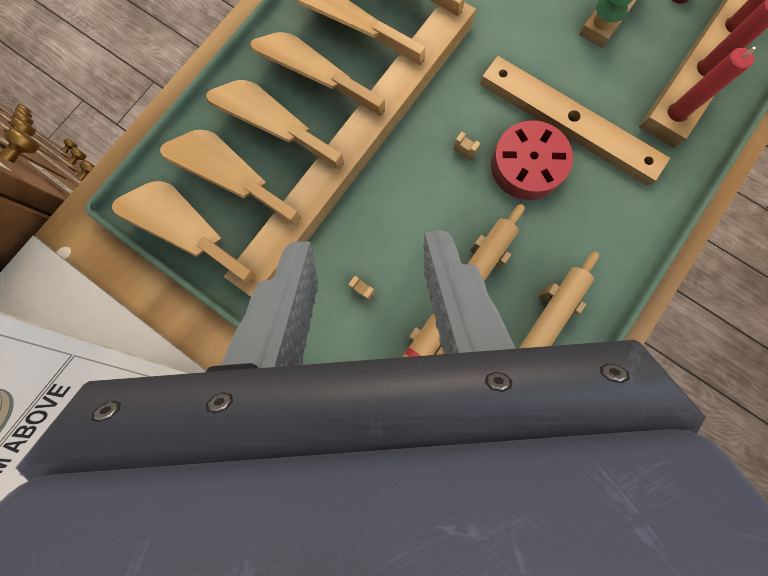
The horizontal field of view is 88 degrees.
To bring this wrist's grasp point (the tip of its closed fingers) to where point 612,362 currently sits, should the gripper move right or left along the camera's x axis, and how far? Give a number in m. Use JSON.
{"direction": "right", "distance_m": 0.048}

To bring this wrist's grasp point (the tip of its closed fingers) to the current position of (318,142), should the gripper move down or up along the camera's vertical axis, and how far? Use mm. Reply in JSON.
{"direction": "up", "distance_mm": 91}

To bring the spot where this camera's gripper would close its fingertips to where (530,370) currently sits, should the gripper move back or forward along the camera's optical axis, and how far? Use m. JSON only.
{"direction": "back", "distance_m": 0.091}

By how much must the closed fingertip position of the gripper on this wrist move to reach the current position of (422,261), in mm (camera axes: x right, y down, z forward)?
(35, -7, 133)

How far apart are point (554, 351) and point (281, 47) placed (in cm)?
32.2

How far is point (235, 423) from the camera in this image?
0.067 metres

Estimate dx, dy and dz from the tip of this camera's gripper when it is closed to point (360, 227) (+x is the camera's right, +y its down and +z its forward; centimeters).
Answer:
(-1.2, -3.4, 13.8)

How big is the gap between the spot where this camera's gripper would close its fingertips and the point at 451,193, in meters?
0.164

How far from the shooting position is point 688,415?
0.062 m

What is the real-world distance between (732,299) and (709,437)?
15.67 inches

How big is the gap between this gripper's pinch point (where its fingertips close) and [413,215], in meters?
0.148

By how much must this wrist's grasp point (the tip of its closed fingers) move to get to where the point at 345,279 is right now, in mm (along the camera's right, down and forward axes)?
(-23, 6, 132)

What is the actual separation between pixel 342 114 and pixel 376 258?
122 mm

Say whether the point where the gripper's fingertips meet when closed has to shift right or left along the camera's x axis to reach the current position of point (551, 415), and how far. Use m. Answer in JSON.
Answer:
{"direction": "right", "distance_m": 0.033}

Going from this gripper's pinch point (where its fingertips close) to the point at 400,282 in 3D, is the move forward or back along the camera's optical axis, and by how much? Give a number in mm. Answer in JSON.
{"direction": "forward", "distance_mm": 130}

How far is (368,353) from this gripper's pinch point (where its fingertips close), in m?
0.136

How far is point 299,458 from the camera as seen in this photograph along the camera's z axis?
0.061m

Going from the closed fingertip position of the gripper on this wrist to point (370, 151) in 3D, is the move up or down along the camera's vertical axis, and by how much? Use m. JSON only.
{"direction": "up", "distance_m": 0.091}

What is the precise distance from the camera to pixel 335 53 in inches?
12.86

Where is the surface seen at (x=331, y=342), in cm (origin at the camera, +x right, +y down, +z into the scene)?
(-3.8, 4.0, 28.7)
